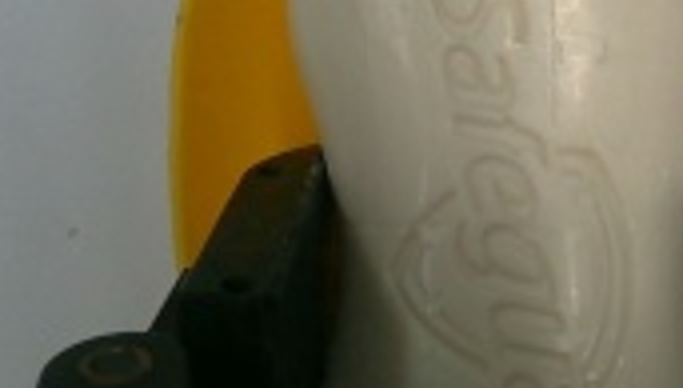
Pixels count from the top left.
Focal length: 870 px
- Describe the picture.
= A close-up of a whitish Safeguard soap bar beside a dark gripper part, with a curved yellow object behind them on a grey surface.
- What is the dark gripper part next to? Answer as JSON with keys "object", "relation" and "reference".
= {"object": "dark gripper part", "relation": "next to", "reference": "white soap bar"}
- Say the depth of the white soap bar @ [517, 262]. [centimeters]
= 7.0
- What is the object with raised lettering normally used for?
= Washing hands and body
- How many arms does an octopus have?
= Eight arms
